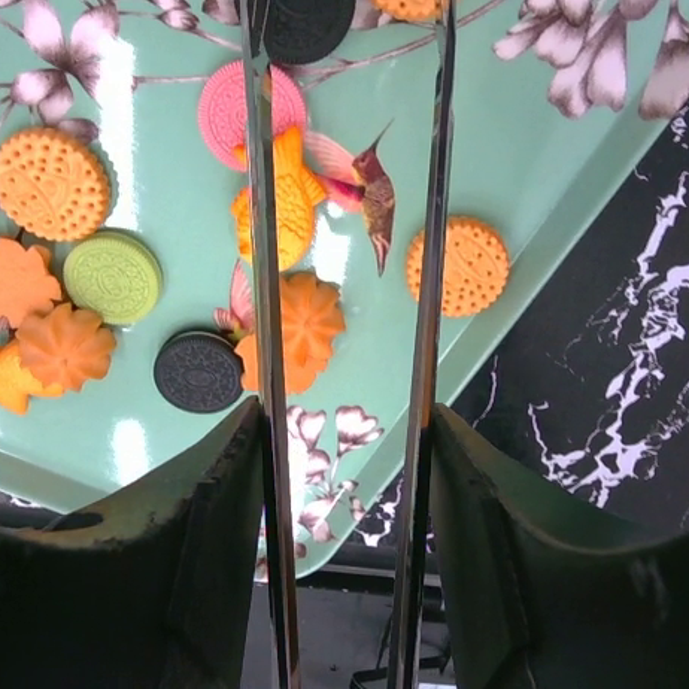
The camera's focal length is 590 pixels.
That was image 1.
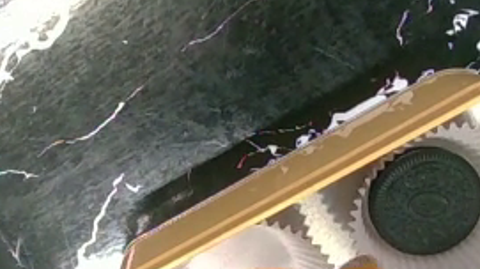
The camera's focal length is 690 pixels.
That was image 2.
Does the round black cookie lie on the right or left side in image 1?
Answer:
Left
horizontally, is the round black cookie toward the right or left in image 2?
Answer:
Right
